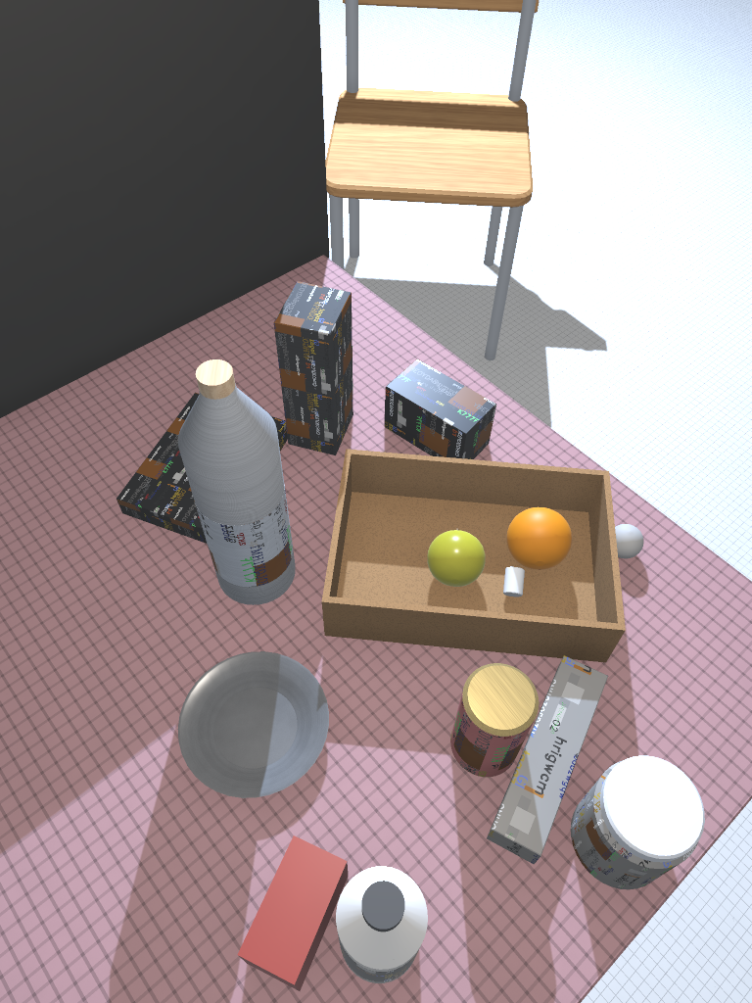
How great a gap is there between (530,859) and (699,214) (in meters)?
2.192

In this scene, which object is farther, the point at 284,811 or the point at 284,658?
the point at 284,658

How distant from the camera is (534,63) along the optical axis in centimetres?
289.7

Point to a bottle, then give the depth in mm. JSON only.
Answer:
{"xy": [381, 924], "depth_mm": 527}

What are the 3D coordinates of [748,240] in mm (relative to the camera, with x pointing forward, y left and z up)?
(2266, -1089, 763)

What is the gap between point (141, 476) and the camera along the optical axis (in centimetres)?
91.8

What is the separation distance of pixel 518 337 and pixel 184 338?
1123 millimetres

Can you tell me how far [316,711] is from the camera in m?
0.767

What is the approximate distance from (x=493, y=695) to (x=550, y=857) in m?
0.171

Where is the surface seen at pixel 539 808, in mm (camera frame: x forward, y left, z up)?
(696, -146, -276)

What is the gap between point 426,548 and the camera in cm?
89.8

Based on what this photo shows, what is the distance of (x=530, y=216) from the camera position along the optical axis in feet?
7.611

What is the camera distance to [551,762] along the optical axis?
720 millimetres

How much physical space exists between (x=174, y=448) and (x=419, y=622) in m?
0.379

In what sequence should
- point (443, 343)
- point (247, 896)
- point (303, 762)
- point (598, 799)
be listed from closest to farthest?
1. point (598, 799)
2. point (247, 896)
3. point (303, 762)
4. point (443, 343)

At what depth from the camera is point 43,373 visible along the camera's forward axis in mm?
1012

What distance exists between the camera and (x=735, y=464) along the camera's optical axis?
1.765 meters
